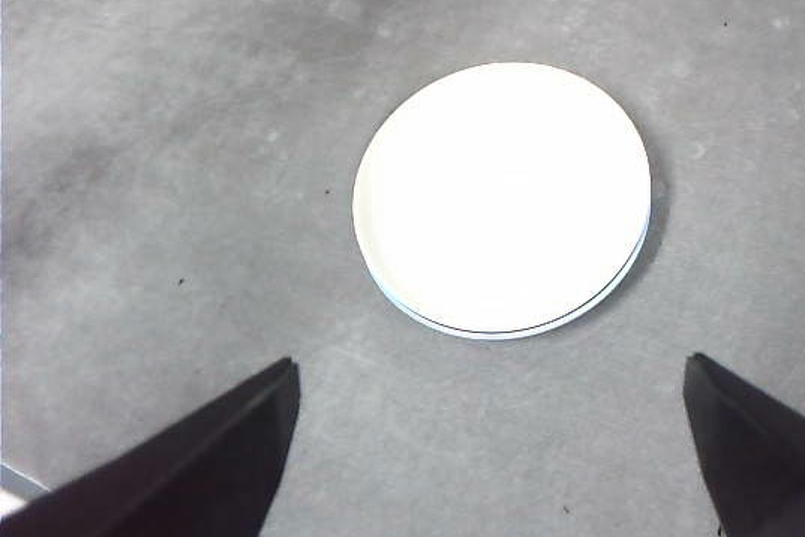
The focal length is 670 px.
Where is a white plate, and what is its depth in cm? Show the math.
Location: (501, 191)
Edges: (354, 201), (649, 201)
Span in the image = 649 - 354 = 295 px
Physical span ~ 20.5 cm
Distance = focal length * physical span / span in the image = 670 * 20.5 / 295 = 46.6 cm
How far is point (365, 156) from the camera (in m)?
0.502
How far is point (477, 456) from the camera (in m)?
0.398
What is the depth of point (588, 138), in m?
0.484
